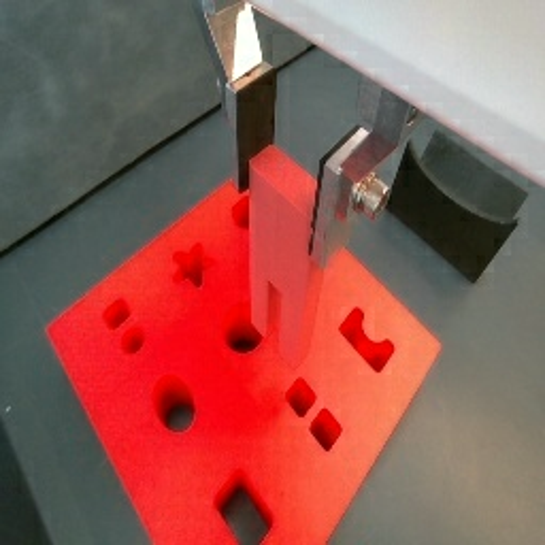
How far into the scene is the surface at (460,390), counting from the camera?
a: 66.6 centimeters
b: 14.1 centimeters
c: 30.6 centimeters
c
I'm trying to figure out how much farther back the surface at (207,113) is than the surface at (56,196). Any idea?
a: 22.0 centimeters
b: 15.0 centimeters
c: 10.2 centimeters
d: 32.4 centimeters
c
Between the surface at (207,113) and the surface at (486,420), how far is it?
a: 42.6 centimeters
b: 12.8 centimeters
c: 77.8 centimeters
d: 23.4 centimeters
a
